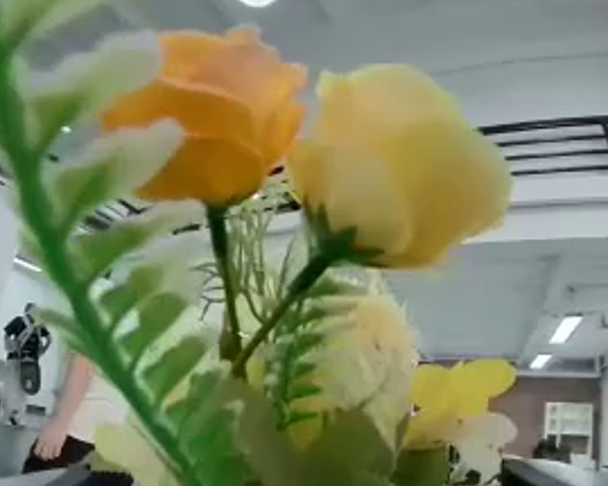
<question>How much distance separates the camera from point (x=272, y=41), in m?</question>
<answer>5.32 m</answer>
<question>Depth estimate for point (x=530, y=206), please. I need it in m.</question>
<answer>2.41 m</answer>
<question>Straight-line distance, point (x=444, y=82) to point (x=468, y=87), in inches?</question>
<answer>13 in</answer>
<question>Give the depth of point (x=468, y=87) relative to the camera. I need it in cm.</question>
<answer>381 cm</answer>
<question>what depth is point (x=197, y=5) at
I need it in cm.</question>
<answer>483 cm</answer>
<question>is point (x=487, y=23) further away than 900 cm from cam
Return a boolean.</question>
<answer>false</answer>
